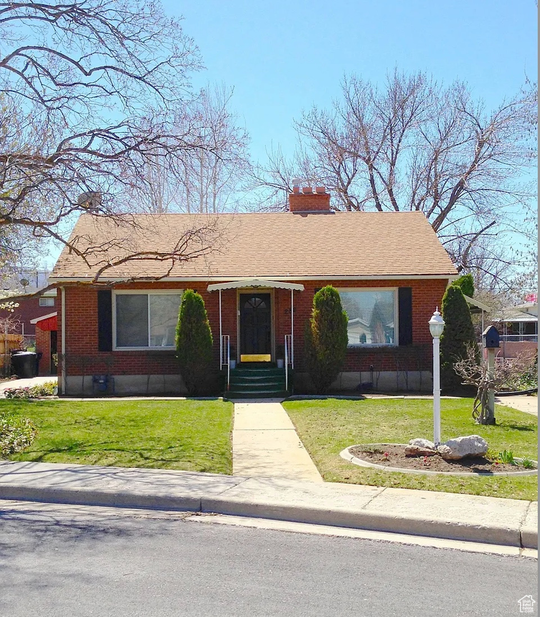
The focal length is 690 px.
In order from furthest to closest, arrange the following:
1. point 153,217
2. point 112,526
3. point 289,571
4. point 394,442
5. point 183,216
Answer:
point 183,216 > point 153,217 > point 394,442 > point 112,526 > point 289,571

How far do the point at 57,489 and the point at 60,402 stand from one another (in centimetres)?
853

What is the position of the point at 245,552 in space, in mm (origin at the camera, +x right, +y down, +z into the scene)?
(-203, 2019, 5707)

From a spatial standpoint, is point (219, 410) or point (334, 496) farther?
point (219, 410)

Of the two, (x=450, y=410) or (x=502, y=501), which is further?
(x=450, y=410)

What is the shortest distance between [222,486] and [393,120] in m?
26.6

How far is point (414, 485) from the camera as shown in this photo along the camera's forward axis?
7527 millimetres

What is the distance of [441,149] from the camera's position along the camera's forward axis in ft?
98.2

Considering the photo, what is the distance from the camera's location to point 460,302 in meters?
16.7

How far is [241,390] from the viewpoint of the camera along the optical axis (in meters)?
16.5

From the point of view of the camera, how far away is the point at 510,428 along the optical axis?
1140 centimetres

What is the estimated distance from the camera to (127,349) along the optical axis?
58.5ft

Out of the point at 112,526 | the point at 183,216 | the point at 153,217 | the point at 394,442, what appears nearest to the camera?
the point at 112,526

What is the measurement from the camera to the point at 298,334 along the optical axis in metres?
18.1

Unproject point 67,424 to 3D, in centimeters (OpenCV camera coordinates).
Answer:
(-354, 202, 1205)

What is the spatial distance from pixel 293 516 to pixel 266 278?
37.9 ft

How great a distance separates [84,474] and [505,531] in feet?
15.8

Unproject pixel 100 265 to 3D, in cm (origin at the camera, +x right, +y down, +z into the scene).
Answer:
(-445, -113, 1808)

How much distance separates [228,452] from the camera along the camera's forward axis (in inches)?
379

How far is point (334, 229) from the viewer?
68.0 ft

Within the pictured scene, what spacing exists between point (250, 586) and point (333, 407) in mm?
9344

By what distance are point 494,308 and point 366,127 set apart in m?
10.1

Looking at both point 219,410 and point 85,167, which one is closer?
point 85,167
